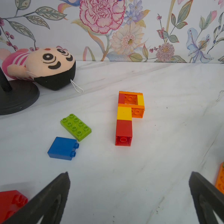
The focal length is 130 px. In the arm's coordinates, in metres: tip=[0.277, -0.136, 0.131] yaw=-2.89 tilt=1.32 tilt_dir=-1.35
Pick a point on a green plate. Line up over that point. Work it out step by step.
Green plate: at (75, 127)
Where the gripper would land: (118, 217)
Offset right in the image ≈ -0.097 m
Offset up in the image ≈ 0.131 m
Image right, in the arm's axes = (cos(yaw), sin(yaw)) = (cos(-2.89), sin(-2.89)) = (-0.969, -0.249)
Image up, in the arm's axes = (-sin(yaw), cos(yaw)) = (0.249, -0.969)
Move = offset right × image right + offset up × image up = -0.097 × (-0.969, -0.249) + 0.131 × (0.249, -0.969) = (0.127, -0.103) m
Goal = tip + move = (0.277, -0.136) + (0.127, -0.103) = (0.404, -0.239) m
Length of the move = √(0.127² + (-0.103)²) = 0.164 m
Lined up before the move (within 0.02 m)? 0.164 ≥ 0.02, so no
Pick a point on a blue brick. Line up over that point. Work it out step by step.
Blue brick: at (63, 148)
Where the gripper would land: (118, 217)
Offset right in the image ≈ -0.103 m
Offset up in the image ≈ 0.083 m
Image right, in the arm's axes = (cos(yaw), sin(yaw)) = (cos(-2.89), sin(-2.89)) = (-0.969, -0.249)
Image up, in the arm's axes = (-sin(yaw), cos(yaw)) = (0.249, -0.969)
Move = offset right × image right + offset up × image up = -0.103 × (-0.969, -0.249) + 0.083 × (0.249, -0.969) = (0.120, -0.055) m
Goal = tip + move = (0.277, -0.136) + (0.120, -0.055) = (0.397, -0.191) m
Length of the move = √(0.120² + (-0.055)²) = 0.132 m
Lined up before the move (within 0.02 m)? 0.132 ≥ 0.02, so no
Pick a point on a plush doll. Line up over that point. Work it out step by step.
Plush doll: at (46, 65)
Where the gripper would land: (118, 217)
Offset right in the image ≈ -0.188 m
Offset up in the image ≈ 0.239 m
Image right, in the arm's axes = (cos(yaw), sin(yaw)) = (cos(-2.89), sin(-2.89)) = (-0.969, -0.249)
Image up, in the arm's axes = (-sin(yaw), cos(yaw)) = (0.249, -0.969)
Move = offset right × image right + offset up × image up = -0.188 × (-0.969, -0.249) + 0.239 × (0.249, -0.969) = (0.242, -0.185) m
Goal = tip + move = (0.277, -0.136) + (0.242, -0.185) = (0.519, -0.321) m
Length of the move = √(0.242² + (-0.185)²) = 0.305 m
Lined up before the move (within 0.02 m)? 0.305 ≥ 0.02, so no
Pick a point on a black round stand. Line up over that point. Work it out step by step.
Black round stand: at (8, 97)
Where the gripper would land: (118, 217)
Offset right in the image ≈ -0.265 m
Offset up in the image ≈ 0.192 m
Image right, in the arm's axes = (cos(yaw), sin(yaw)) = (cos(-2.89), sin(-2.89)) = (-0.969, -0.249)
Image up, in the arm's axes = (-sin(yaw), cos(yaw)) = (0.249, -0.969)
Move = offset right × image right + offset up × image up = -0.265 × (-0.969, -0.249) + 0.192 × (0.249, -0.969) = (0.305, -0.120) m
Goal = tip + move = (0.277, -0.136) + (0.305, -0.120) = (0.582, -0.256) m
Length of the move = √(0.305² + (-0.120)²) = 0.328 m
Lined up before the move (within 0.02 m)? 0.328 ≥ 0.02, so no
